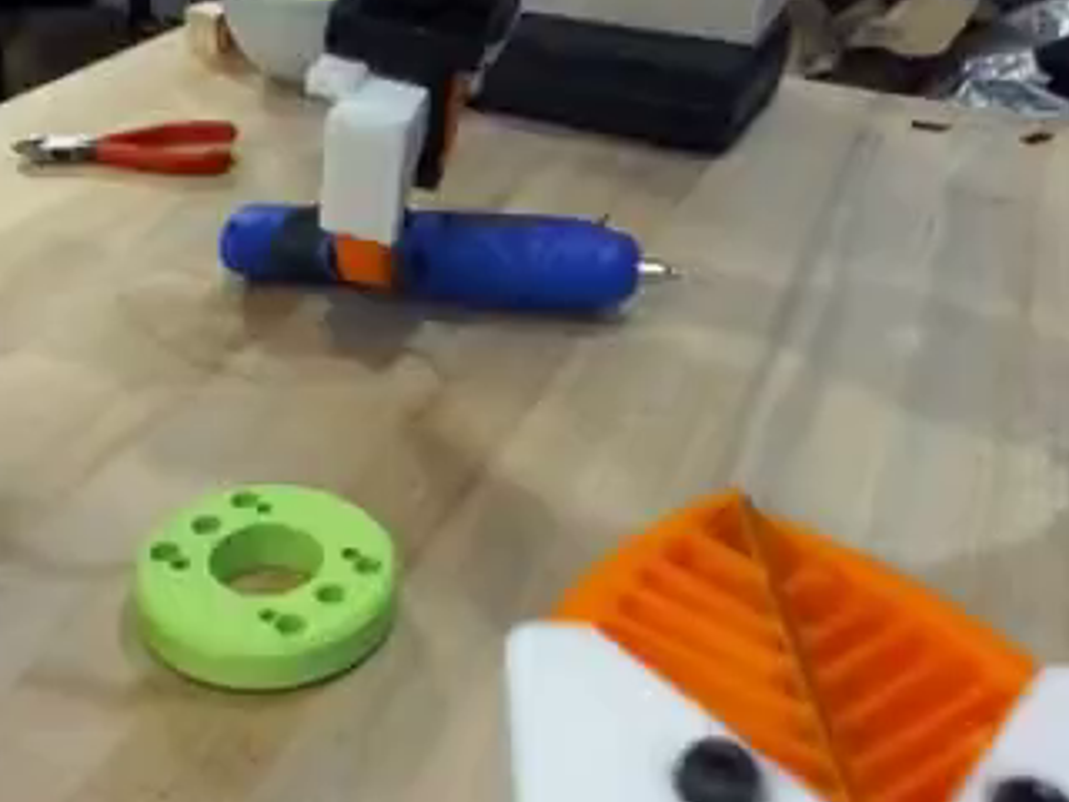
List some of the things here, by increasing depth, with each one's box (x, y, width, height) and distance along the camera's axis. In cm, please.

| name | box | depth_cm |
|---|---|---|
| green plastic disc | [134, 485, 264, 207] | 42.2 |
| red handled pliers | [13, 120, 224, 57] | 74.7 |
| black case | [474, 13, 318, 141] | 76.9 |

